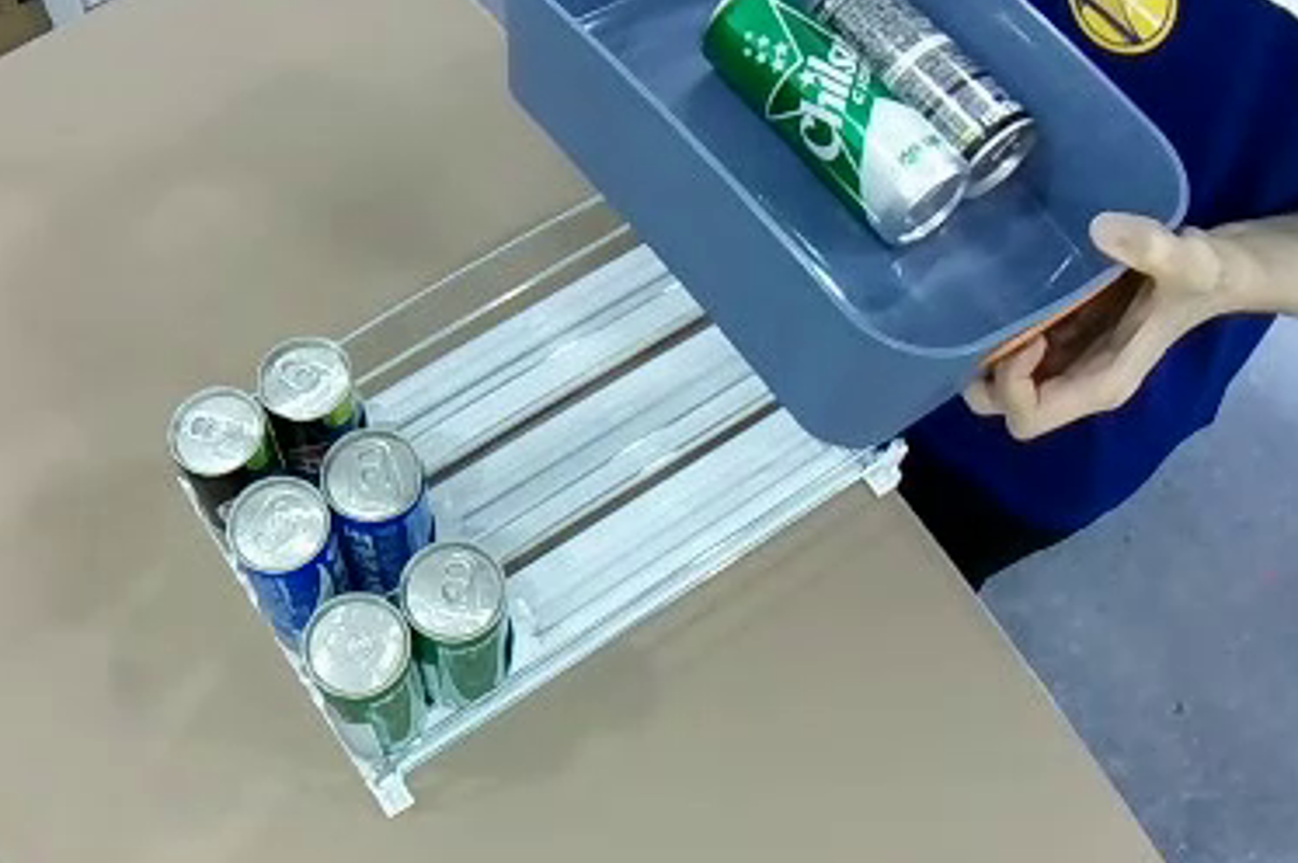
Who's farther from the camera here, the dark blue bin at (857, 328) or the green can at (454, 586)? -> the green can
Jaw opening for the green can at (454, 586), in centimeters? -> 4.4 centimeters
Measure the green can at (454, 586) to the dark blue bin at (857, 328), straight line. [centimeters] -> 24.4 centimeters
